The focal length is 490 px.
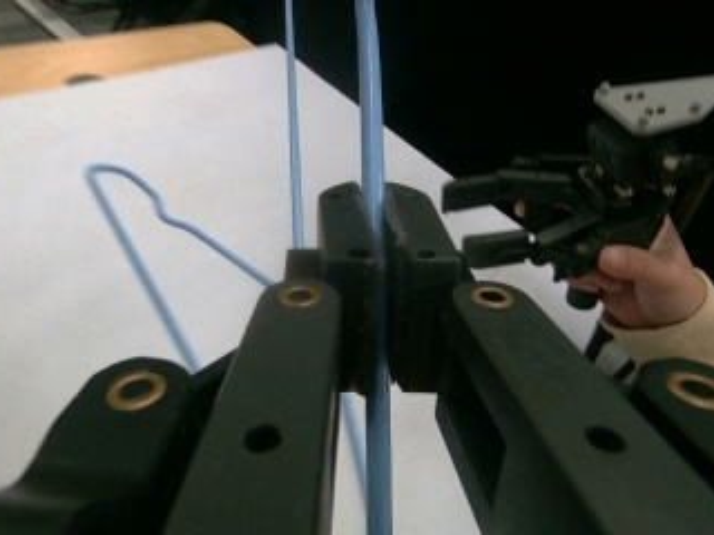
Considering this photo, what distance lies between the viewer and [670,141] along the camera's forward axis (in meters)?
0.296

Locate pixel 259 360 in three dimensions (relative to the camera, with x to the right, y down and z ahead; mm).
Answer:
(-13, 12, 64)

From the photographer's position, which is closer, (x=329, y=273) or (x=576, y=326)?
(x=329, y=273)

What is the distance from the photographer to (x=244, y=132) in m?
0.473

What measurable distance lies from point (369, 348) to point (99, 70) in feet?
1.715

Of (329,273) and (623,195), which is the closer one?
(329,273)

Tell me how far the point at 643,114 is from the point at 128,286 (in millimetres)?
339

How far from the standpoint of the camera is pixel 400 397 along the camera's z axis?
1.121 ft

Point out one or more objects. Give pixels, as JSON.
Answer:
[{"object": "thin blue wire", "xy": [371, 168]}]

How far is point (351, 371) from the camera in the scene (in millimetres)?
93

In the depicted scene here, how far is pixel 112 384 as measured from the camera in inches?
2.45

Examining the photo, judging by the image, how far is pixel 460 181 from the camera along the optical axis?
351 millimetres

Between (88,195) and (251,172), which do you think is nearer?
(88,195)

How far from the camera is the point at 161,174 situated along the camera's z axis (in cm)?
39.2

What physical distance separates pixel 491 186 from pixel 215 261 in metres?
0.208

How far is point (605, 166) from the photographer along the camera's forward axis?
31.8 cm

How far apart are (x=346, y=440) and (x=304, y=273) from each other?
0.770ft

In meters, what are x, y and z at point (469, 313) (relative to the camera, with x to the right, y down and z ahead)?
(0.017, 0.007, 0.076)
